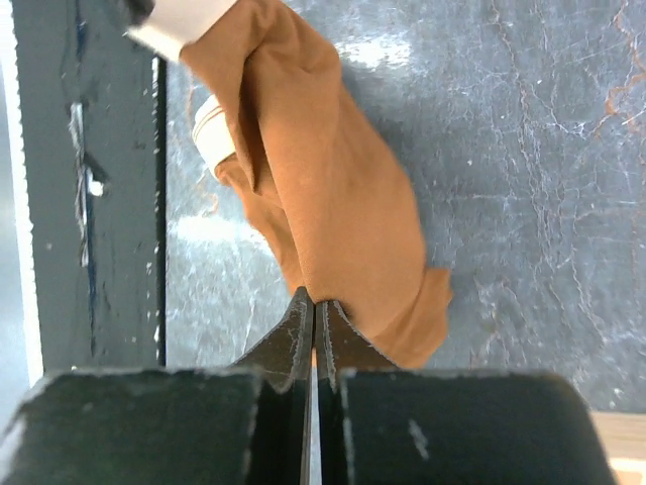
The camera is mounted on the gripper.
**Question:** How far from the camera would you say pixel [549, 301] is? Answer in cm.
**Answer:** 27.0cm

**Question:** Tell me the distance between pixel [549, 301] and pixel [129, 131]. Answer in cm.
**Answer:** 32.8cm

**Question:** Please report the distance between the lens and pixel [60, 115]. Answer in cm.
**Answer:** 30.0cm

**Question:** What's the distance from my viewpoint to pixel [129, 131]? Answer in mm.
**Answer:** 297mm

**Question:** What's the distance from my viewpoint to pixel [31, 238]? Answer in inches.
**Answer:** 12.8in

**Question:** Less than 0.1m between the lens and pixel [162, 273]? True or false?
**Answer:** false

